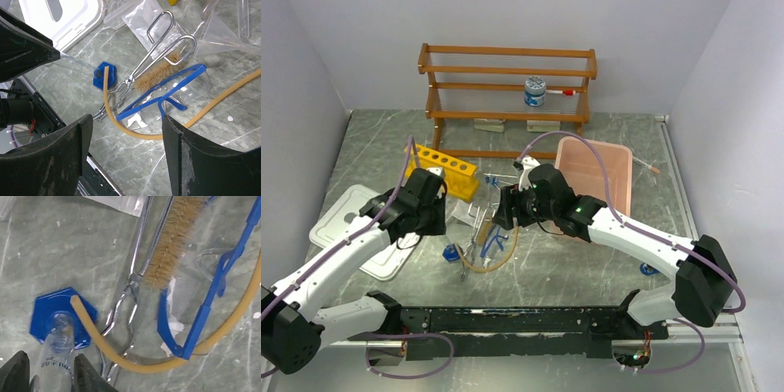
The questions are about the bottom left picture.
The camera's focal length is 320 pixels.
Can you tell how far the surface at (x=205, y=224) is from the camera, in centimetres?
27.9 cm
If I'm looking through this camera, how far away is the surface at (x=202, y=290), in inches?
11.5 in
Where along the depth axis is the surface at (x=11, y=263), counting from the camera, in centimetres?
23.6 cm
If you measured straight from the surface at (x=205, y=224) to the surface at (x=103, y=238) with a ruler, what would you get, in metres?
0.084 m
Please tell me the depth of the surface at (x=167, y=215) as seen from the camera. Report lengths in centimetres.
25.0 cm
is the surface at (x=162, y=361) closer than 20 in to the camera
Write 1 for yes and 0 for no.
1
